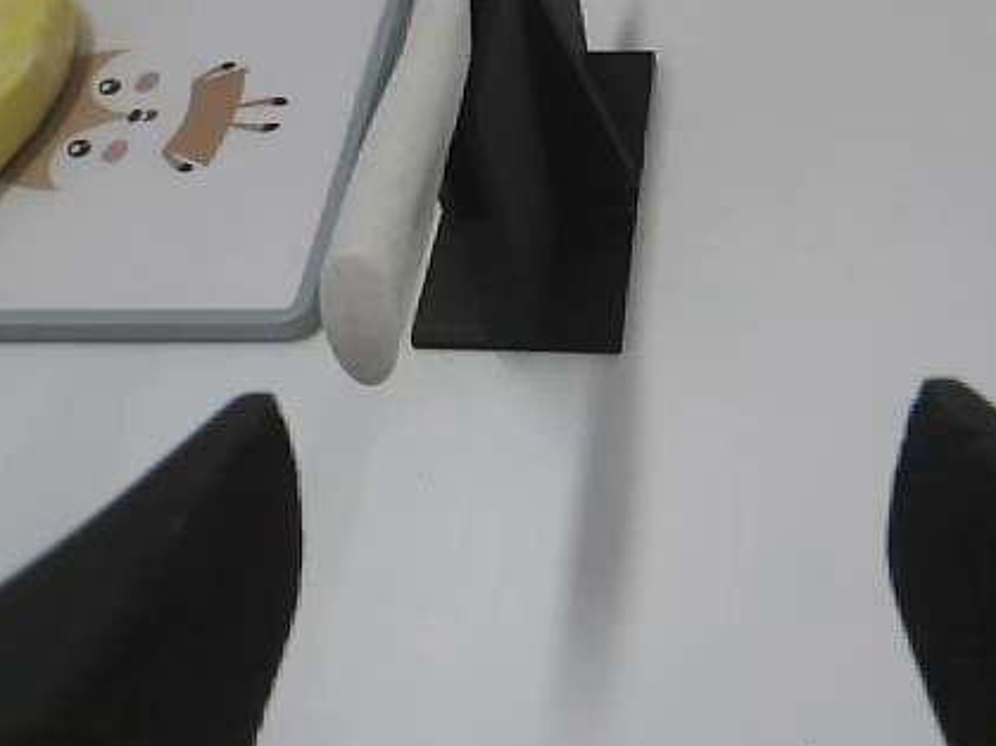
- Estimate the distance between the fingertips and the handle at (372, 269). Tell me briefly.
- I estimate 15.3 cm.
